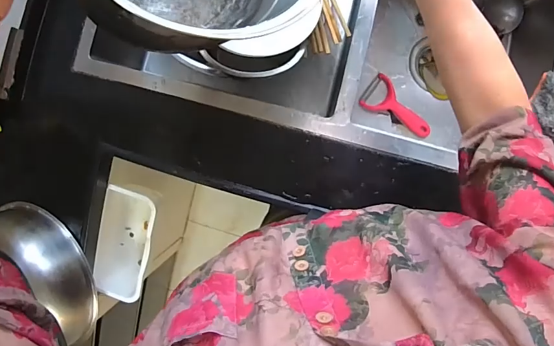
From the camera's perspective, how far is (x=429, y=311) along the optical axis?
22.9cm

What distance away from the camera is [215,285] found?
0.32 metres

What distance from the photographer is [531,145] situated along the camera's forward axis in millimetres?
293

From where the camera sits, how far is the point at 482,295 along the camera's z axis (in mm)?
224

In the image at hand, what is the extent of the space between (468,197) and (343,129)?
0.23 meters

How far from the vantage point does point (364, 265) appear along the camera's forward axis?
0.31 meters

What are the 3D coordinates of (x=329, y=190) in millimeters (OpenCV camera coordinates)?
(72, 25, 554)

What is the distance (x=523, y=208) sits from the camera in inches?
10.26

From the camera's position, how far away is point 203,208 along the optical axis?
1.44 metres

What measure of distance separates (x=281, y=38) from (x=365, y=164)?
0.22 metres

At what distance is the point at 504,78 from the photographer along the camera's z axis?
12.56 inches

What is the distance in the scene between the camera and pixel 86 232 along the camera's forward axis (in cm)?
60.0

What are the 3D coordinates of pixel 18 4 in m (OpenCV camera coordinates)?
(-0.421, -0.260, 0.501)

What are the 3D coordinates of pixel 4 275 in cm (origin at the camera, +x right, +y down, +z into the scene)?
(-21.0, 8.8, 25.2)
